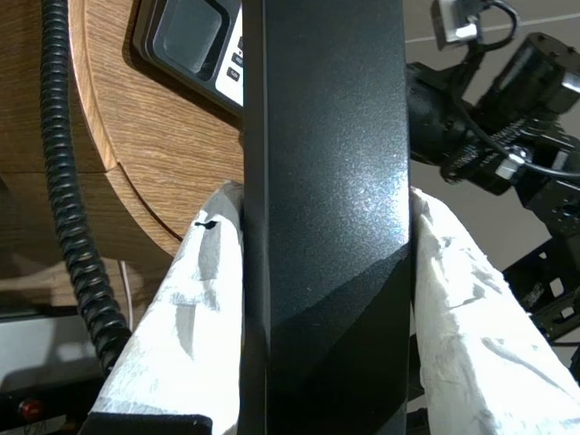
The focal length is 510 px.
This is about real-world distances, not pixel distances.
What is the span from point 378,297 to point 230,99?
35.1 cm

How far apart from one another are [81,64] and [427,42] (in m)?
0.93

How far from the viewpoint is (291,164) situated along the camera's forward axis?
9.9cm

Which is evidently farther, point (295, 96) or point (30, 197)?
point (30, 197)

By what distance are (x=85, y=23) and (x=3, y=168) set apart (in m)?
0.17

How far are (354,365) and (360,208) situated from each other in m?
0.03

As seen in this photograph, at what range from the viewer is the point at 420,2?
0.93 m

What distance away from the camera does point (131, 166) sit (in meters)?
0.38

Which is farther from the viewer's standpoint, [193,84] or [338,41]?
[193,84]

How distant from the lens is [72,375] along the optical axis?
2.366ft

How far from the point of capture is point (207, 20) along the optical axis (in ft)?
1.29

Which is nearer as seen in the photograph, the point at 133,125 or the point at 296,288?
the point at 296,288

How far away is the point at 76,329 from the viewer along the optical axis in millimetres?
720

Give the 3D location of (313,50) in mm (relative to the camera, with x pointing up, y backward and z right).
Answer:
(33, -100, 5)

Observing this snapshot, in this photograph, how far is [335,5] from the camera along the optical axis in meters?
0.10

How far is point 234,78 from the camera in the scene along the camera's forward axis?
42.1cm

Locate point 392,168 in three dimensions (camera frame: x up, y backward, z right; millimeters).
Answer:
(10, -101, 20)

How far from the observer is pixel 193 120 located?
433 mm

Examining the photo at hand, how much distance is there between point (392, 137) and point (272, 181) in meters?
0.03

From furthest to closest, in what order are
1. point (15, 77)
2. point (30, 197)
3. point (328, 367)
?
1. point (30, 197)
2. point (15, 77)
3. point (328, 367)

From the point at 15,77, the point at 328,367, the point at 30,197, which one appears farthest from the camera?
the point at 30,197

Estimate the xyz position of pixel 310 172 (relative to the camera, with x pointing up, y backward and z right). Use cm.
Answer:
(0.9, -9.9, 0.4)
